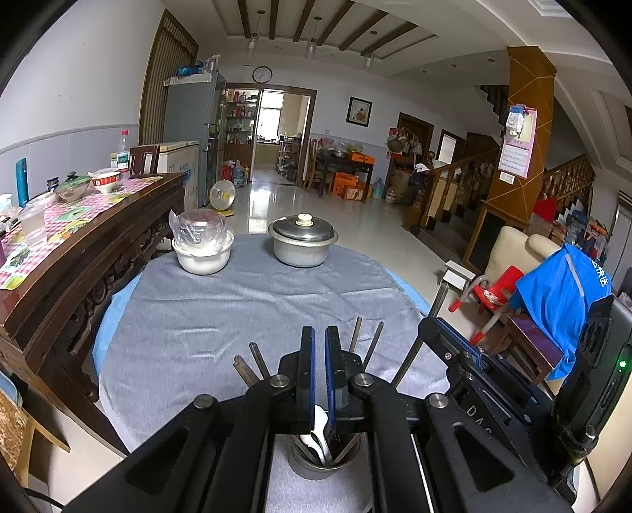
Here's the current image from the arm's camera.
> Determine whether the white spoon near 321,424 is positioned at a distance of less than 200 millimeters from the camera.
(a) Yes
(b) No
(b)
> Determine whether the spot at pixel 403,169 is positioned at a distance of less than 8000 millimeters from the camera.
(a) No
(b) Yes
(b)
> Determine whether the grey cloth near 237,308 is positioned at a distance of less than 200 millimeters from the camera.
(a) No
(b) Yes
(a)
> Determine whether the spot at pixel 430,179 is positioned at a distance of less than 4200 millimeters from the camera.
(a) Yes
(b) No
(a)
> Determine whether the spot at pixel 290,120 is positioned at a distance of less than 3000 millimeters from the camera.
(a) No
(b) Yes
(a)
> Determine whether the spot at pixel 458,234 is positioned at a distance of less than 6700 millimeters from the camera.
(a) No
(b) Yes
(b)
